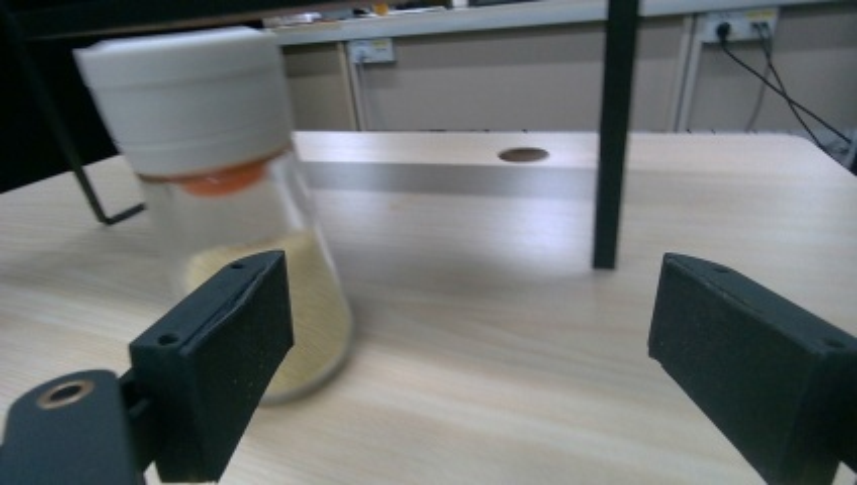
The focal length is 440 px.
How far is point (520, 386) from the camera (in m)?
0.16
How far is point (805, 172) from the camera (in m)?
0.32
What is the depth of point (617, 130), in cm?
18.9
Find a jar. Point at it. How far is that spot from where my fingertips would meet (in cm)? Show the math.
Where the fingertips would meet: pixel (462, 268), depth ~ 11.2 cm
Jar: pixel (188, 87), depth ~ 11.6 cm
Forward = object depth - fingertip depth = 11.6 - 11.2 = 0.4 cm
Right of the fingertips ~ -7.2 cm
Down from the fingertips ~ -4.8 cm
Distance = sqrt(forward**2 + right**2 + down**2) = sqrt(0.4**2 + (-7.2)**2 + (-4.8)**2) = 8.7 cm
